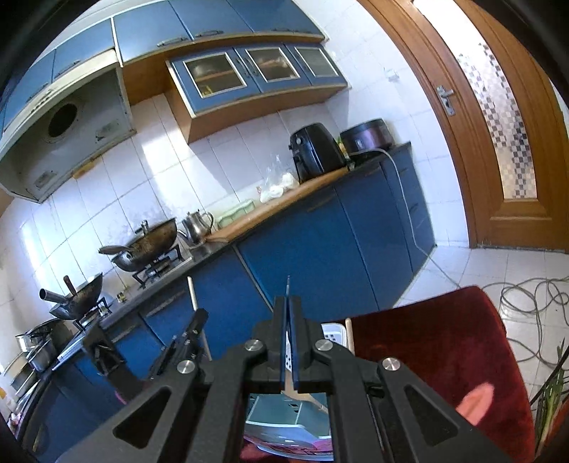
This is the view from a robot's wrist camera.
1. Along the viewing direction, how far away is the surface at (455, 126), in cm?
~81.1 cm
2. The surface at (429, 262) or the surface at (306, 391): which one is farther away from the camera?
the surface at (429, 262)
3. how far past the surface at (166, 119) is the surface at (450, 236), depth-wise
(in cm)
~26.4 cm
4. Is the surface at (454, 307) less than 12 cm away from where the picture was taken?
no
5. What distance is the surface at (454, 198) from the camera at, in cm?
~107.5 cm
